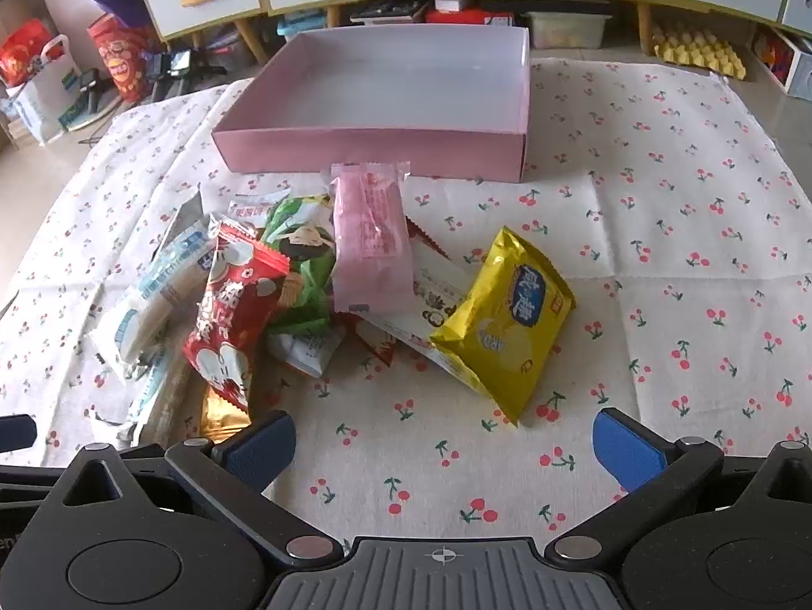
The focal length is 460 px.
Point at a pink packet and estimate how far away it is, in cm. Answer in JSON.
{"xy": [374, 260], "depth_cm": 21.8}
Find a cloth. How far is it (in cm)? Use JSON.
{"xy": [714, 321], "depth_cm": 24.8}
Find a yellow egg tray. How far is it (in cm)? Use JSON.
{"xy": [680, 45], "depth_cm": 102.0}
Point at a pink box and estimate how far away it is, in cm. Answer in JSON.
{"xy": [438, 97], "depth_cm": 39.6}
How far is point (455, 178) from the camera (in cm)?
33.1
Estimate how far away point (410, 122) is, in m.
0.375
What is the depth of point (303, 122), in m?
0.387
